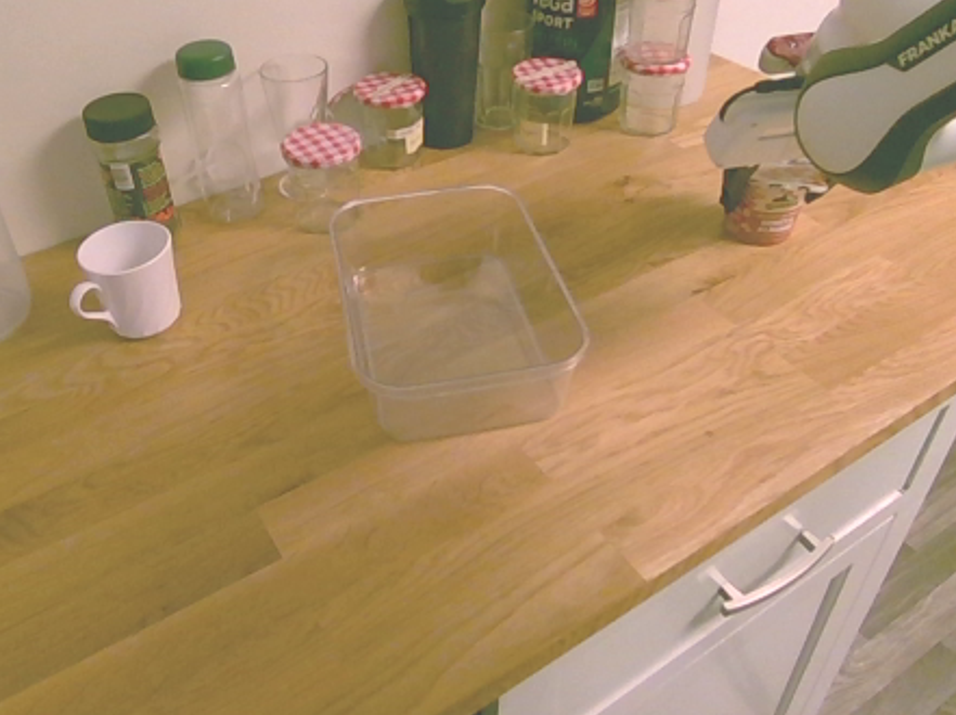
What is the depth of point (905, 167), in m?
0.55
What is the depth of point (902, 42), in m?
0.50
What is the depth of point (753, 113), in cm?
70.6
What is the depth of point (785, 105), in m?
0.71
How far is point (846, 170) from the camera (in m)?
0.56
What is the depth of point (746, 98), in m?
0.70
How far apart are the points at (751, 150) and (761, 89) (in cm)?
6.7
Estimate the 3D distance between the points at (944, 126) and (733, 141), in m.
0.21
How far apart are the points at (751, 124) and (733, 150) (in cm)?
3.4
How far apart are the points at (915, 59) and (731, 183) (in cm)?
32.8
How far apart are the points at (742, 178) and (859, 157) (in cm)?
25.1
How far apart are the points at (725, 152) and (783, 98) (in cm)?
6.3
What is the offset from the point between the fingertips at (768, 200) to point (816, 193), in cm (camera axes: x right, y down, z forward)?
4.1, -0.5, -1.4
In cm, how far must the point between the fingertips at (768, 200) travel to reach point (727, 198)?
5.3
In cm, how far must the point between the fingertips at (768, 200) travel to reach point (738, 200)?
5.5
